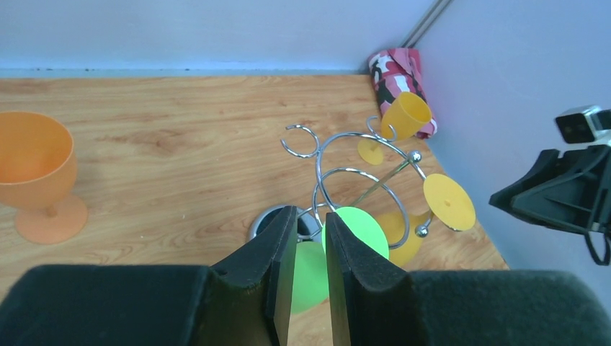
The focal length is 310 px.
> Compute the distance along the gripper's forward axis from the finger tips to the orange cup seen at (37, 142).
15.2 cm
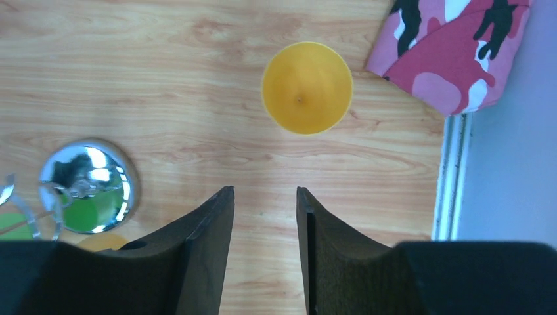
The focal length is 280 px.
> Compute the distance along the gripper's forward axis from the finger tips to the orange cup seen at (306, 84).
13.7 cm
